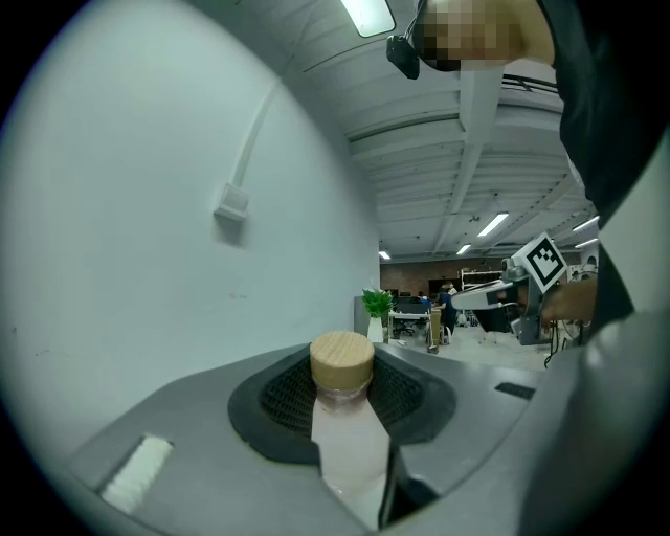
<question>how much farther is point (365, 220) compared to point (249, 203)
Use m.</question>
<answer>1.20</answer>
<question>Between point (412, 265) and point (438, 246), which is further from where the shot was taken?</question>
<answer>point (412, 265)</answer>
<question>Need depth of point (356, 151) from the camera. Use m.</question>
<answer>1.35</answer>
